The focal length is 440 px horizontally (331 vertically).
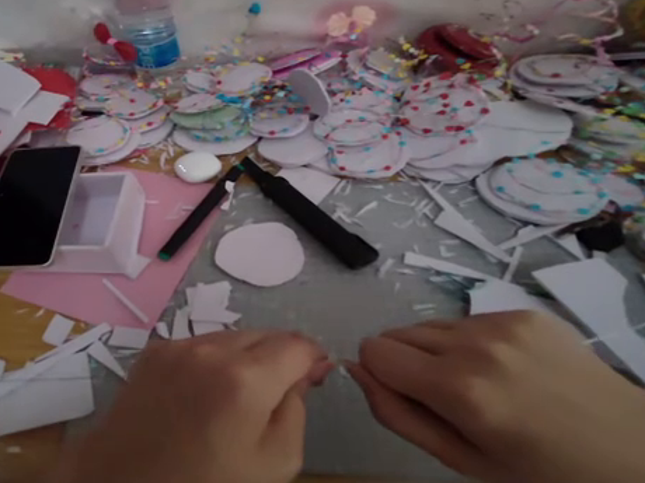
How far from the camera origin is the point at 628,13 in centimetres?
53.6

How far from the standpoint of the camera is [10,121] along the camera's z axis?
0.396m

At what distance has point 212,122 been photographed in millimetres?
444

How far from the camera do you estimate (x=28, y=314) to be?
36.3 cm

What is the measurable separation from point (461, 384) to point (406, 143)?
31.4 cm

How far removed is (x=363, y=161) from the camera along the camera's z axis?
1.501ft

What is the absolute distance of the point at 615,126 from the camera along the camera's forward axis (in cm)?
49.2

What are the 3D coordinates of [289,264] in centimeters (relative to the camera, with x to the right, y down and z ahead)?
(-3.1, 2.4, 41.2)

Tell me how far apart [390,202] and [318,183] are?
70 mm

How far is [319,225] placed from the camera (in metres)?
0.432

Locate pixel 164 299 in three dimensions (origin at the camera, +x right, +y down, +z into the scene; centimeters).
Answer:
(-13.5, 6.7, 38.2)

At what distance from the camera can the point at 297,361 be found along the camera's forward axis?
0.204 m

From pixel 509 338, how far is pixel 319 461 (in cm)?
21.3

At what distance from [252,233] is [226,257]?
0.038m

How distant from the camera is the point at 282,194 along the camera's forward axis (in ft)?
1.441

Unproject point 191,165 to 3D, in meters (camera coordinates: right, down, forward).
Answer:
(-0.134, -0.104, 0.442)
